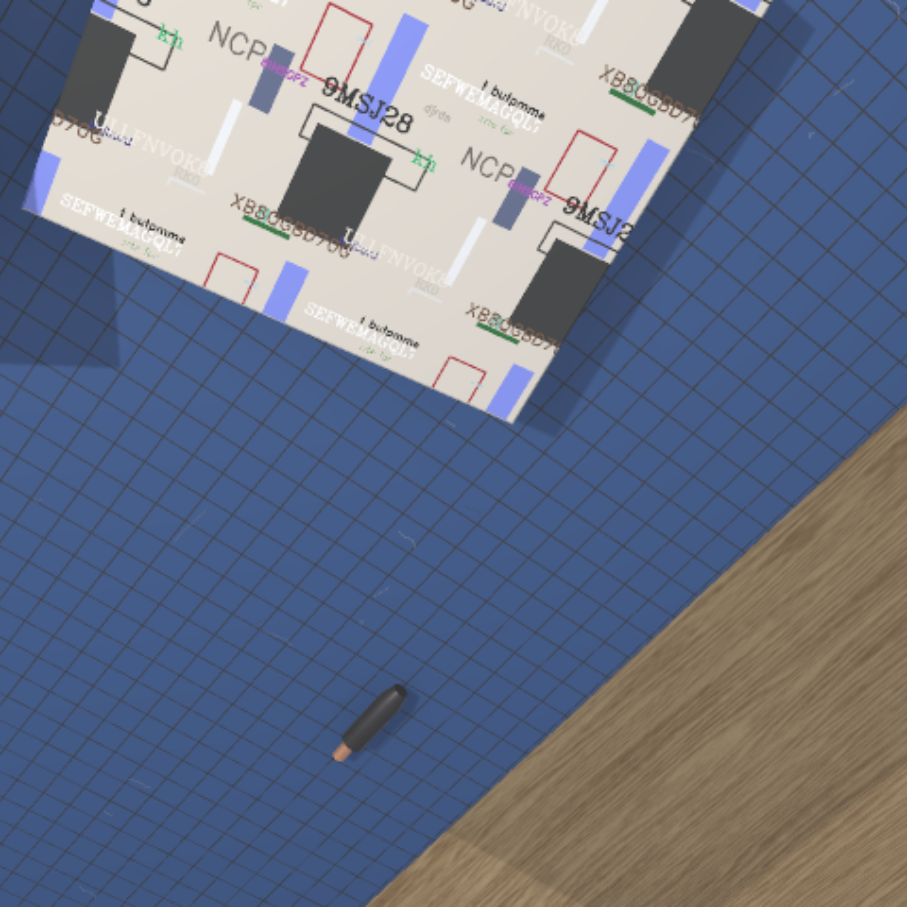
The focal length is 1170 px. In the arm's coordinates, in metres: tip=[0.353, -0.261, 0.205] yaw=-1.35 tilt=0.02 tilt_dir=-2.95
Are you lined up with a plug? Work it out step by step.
Plug: at (371, 720)
Going straight down, the gripper lands at: (393, 93)
Error right in the picture ≈ -0.012 m
Error up in the picture ≈ -0.261 m
Picture right, in the arm's axes = (cos(yaw), sin(yaw)) = (cos(-1.35), sin(-1.35)) = (0.219, -0.976)
Picture up, in the arm's axes = (-sin(yaw), cos(yaw)) = (0.976, 0.219)
Move = error right · picture right + error up · picture up = -0.012 · (0.219, -0.976) + (-0.261) · (0.976, 0.219) = (-0.257, -0.045) m
New position = tip + move = (0.353, -0.261) + (-0.257, -0.045) = (0.096, -0.306) m
Length of the move = √((-0.257)² + (-0.045)²) = 0.261 m
Lined up (within 0.02 m)? 0.261 ≥ 0.02, so no
